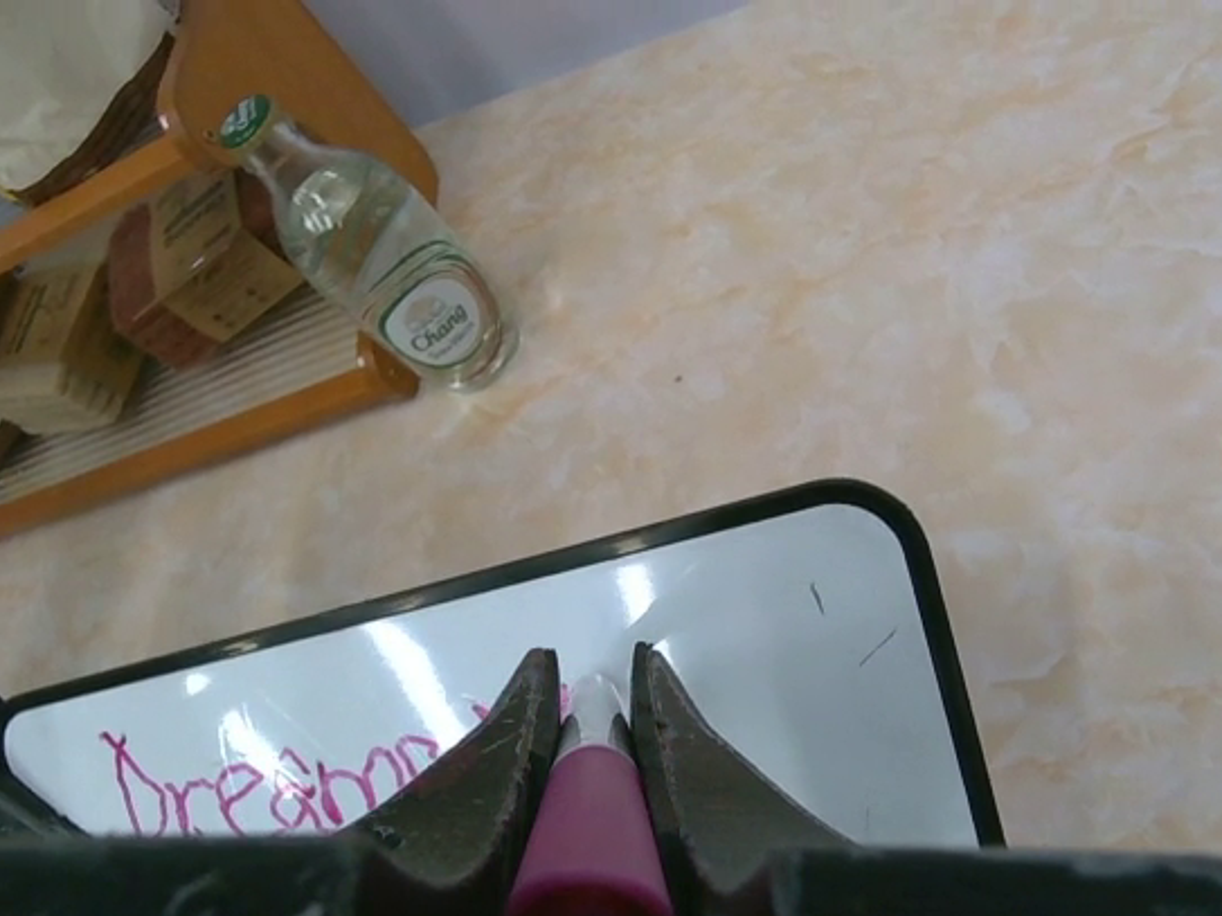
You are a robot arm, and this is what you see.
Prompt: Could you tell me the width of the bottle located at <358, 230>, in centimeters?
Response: 6.3

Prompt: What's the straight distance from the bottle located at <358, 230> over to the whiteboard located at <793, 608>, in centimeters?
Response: 28.5

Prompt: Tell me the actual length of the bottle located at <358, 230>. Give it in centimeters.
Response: 16.6

